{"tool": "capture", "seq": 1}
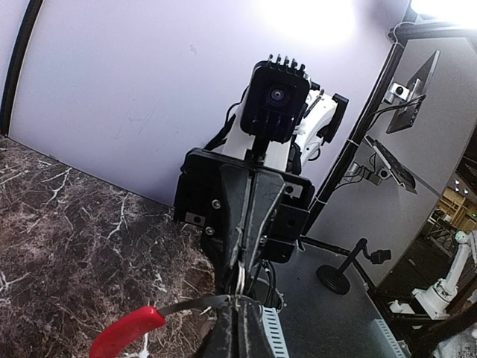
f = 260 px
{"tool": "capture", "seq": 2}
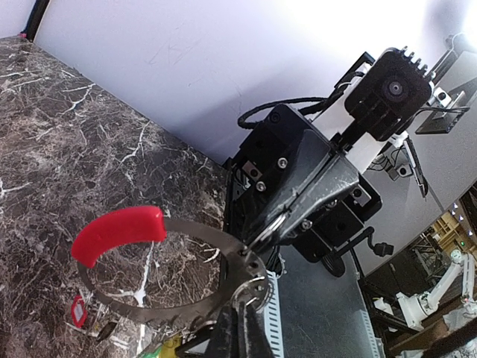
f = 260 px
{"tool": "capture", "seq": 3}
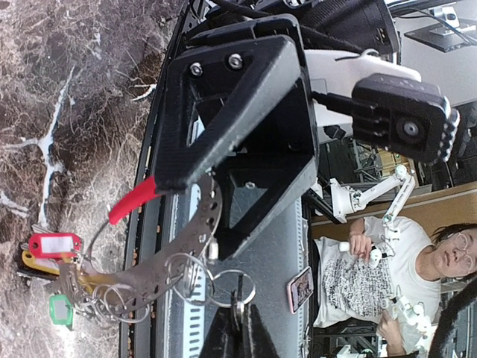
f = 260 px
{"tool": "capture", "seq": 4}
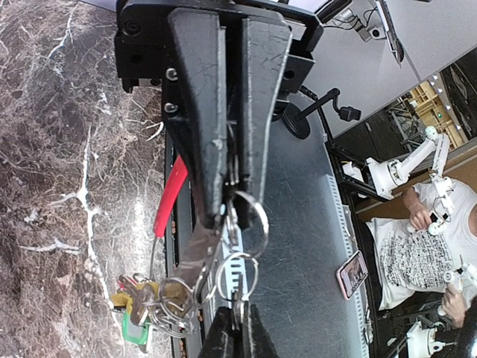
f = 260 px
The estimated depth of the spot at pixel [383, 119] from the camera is 508.2 centimetres.
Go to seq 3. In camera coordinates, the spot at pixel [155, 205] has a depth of 29.5 centimetres.
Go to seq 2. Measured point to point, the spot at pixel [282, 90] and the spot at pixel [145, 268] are 51.7 centimetres apart.
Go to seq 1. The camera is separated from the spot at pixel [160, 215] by 59.3 centimetres.
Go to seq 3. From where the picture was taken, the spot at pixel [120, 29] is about 29.4 centimetres away.
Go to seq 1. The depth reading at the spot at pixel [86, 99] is 59.3 centimetres.
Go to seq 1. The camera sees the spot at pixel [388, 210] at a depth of 105.1 centimetres.
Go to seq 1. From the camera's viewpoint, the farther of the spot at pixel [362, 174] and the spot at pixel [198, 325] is the spot at pixel [362, 174].
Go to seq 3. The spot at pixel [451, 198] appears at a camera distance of 159.2 centimetres.
